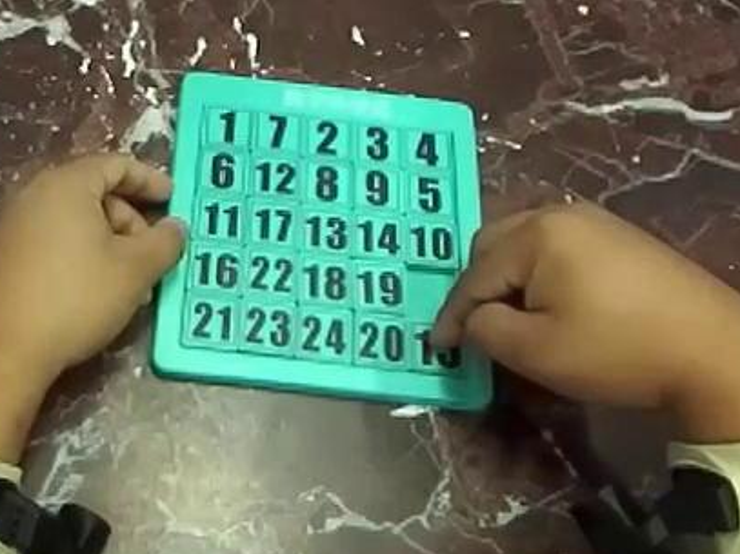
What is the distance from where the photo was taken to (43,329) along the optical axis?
42.9cm

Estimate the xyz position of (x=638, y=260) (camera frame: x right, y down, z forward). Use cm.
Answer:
(11.8, -0.9, 46.4)

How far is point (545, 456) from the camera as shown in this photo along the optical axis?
554 millimetres

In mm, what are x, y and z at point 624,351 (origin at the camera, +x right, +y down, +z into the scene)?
(108, 30, 454)

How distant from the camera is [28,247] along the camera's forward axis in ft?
1.443

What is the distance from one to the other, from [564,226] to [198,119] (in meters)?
0.227

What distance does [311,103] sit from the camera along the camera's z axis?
23.33 inches

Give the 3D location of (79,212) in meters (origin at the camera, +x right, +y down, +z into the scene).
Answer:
(-0.143, -0.030, 0.458)

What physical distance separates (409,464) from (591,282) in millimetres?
144

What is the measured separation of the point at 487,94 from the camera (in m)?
0.642

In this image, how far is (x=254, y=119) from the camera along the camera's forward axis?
22.81 inches

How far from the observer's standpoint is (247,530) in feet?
1.631

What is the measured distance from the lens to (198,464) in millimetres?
503

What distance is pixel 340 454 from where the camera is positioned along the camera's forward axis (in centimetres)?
52.5
